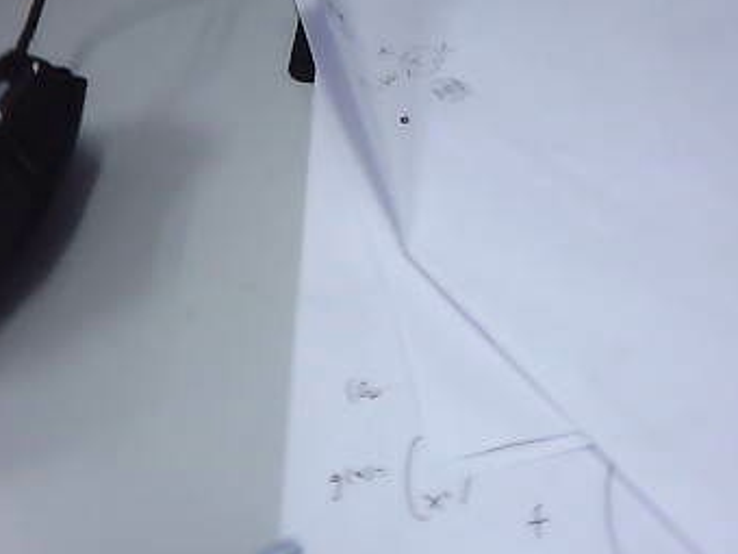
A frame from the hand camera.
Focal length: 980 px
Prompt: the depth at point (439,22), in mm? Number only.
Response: 382

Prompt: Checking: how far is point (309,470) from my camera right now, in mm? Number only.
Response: 249

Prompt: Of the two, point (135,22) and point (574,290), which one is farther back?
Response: point (135,22)

